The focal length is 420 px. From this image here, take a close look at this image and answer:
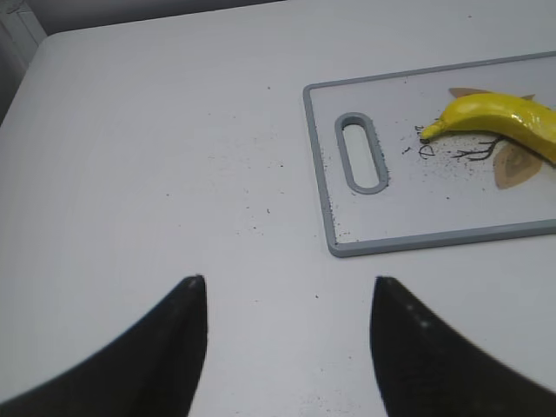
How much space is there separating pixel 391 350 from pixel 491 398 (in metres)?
0.036

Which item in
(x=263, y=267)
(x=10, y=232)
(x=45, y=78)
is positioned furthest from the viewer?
(x=45, y=78)

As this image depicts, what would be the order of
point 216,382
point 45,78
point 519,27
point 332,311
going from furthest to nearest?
point 45,78 > point 519,27 > point 332,311 > point 216,382

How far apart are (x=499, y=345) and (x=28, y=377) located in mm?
359

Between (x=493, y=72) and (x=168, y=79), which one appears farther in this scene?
(x=168, y=79)

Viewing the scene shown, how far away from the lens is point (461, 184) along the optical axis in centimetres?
39.5

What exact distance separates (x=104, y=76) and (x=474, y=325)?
515mm

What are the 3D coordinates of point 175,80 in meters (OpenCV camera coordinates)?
(-0.134, -0.147, 0.545)

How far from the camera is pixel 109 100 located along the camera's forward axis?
0.534 m

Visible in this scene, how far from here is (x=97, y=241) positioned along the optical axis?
407mm

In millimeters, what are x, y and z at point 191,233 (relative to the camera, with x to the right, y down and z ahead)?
(-84, 35, 402)

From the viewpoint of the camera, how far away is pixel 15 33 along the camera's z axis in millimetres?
637

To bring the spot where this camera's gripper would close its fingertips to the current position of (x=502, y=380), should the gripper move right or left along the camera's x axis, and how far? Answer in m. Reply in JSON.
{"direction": "right", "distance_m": 0.034}

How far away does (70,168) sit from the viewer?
1.543 ft

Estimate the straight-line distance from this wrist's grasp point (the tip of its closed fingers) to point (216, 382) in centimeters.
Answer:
23.2

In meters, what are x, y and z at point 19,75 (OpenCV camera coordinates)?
(-0.395, -0.183, 0.651)

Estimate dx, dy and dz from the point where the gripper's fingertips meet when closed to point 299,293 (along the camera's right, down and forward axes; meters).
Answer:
(0.013, 0.048, 0.235)

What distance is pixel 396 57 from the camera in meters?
0.523

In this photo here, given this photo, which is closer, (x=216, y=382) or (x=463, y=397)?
(x=463, y=397)

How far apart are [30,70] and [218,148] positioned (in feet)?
1.073

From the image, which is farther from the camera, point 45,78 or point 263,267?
point 45,78

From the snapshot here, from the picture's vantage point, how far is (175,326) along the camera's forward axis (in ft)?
0.299

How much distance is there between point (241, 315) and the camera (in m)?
0.348

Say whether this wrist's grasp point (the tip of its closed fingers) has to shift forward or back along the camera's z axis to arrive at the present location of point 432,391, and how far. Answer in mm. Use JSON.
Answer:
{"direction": "back", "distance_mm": 44}

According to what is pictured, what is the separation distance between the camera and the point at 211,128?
485 millimetres

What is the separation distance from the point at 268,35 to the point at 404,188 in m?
0.309

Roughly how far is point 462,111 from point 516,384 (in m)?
0.388
